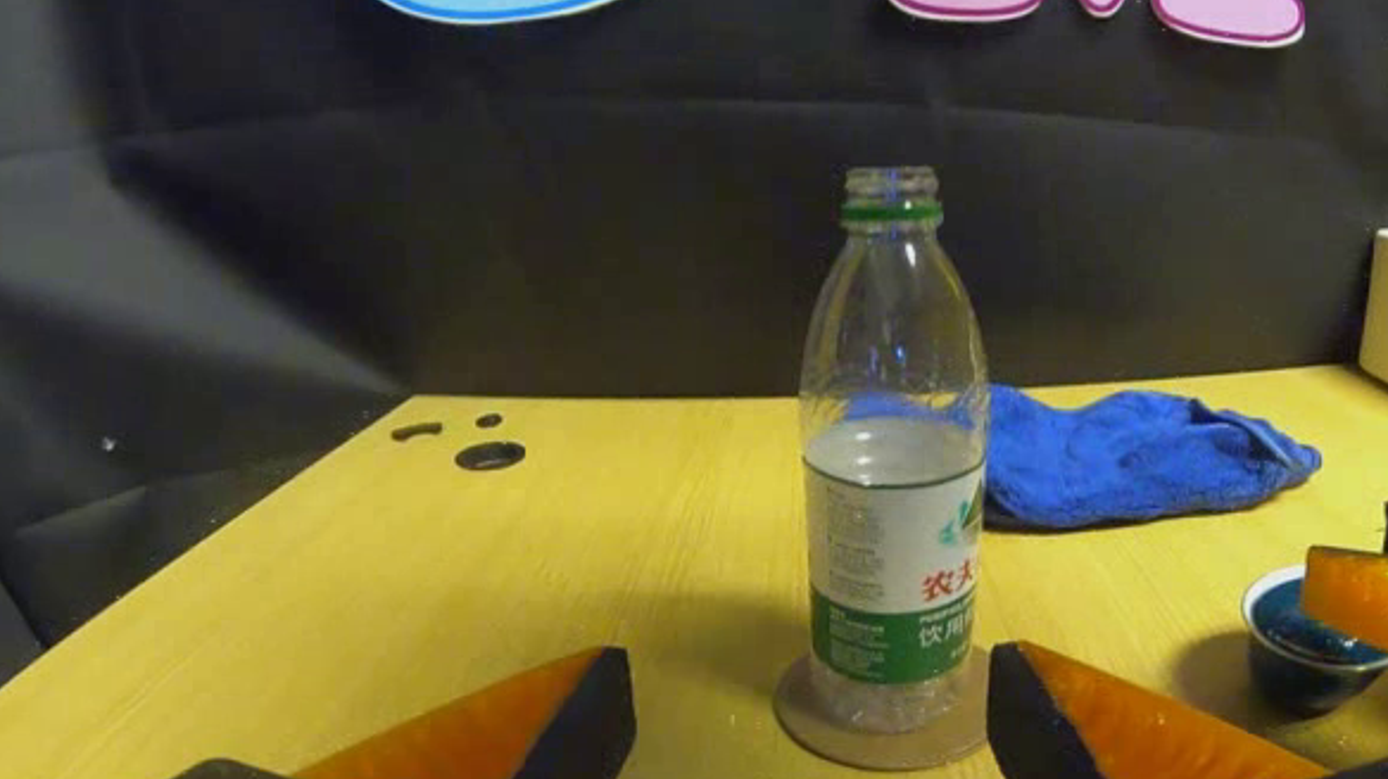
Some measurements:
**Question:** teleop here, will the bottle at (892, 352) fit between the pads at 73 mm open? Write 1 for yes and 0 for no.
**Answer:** 1

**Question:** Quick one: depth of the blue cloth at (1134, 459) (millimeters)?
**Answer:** 431

